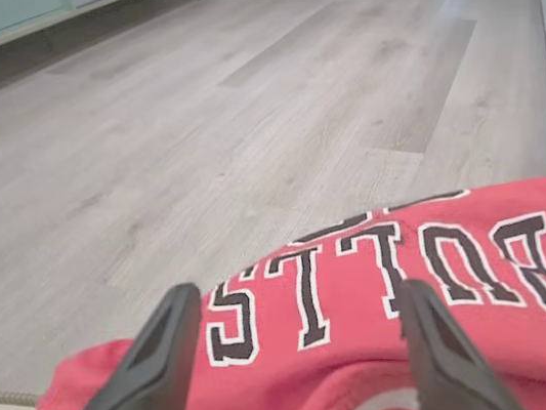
Between the spot at x=248, y=15 and the spot at x=235, y=106, the nearer to the camera turns out to be the spot at x=235, y=106.
Between the spot at x=170, y=339 and the spot at x=240, y=387, the nearer to the camera turns out to be the spot at x=170, y=339.
Between the spot at x=201, y=159 and the spot at x=183, y=18, the nearer to the camera turns out to be the spot at x=201, y=159.
Going straight from the spot at x=170, y=339 to the spot at x=201, y=159 covers 1.2 m.
